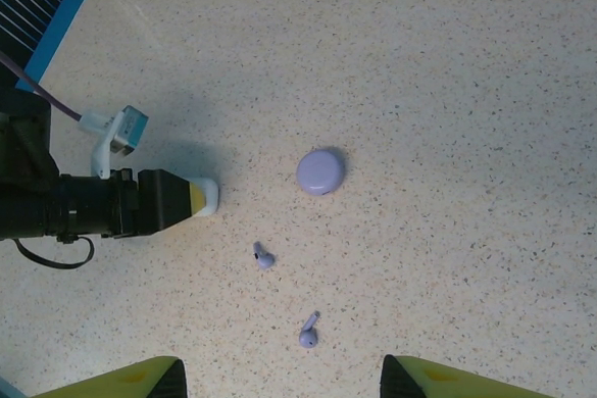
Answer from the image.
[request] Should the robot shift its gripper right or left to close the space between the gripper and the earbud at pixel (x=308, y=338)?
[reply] Right.
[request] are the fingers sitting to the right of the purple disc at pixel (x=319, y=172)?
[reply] No.
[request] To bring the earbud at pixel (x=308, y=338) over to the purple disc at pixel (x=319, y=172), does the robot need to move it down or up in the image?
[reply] Up.
